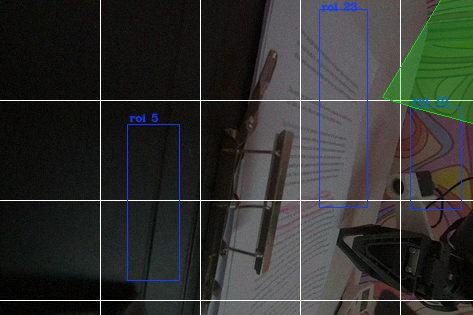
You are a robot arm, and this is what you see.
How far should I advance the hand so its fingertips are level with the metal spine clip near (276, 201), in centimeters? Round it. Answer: 4 cm
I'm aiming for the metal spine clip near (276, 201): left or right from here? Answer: right
